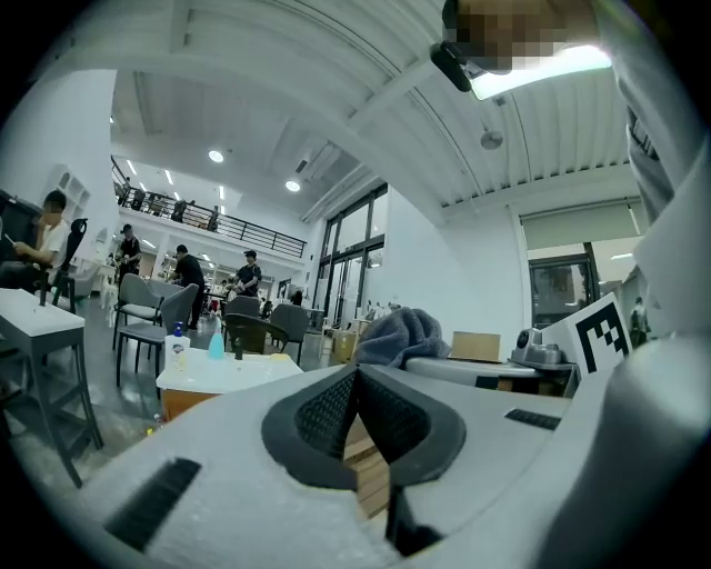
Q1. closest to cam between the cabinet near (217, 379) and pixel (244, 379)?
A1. the cabinet near (217, 379)

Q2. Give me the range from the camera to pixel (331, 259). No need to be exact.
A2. 5.4 metres

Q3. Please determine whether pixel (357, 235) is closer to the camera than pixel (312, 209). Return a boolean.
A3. true

